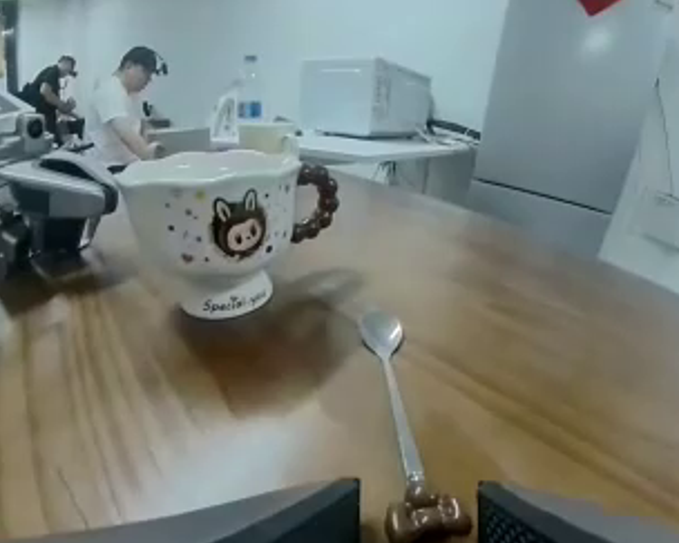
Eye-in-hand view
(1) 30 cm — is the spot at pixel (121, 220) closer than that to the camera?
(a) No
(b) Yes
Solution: (a) No
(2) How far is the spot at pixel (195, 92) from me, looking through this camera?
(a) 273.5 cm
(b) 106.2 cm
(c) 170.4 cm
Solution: (a) 273.5 cm
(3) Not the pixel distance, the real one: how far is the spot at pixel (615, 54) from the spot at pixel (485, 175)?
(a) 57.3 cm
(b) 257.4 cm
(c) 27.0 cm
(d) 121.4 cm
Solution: (a) 57.3 cm
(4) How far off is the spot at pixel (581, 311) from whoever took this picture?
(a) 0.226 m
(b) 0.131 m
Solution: (a) 0.226 m
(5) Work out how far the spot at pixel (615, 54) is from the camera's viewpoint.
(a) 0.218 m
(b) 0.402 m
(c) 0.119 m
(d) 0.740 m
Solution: (d) 0.740 m
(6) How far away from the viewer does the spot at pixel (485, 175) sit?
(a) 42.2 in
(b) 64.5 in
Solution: (a) 42.2 in
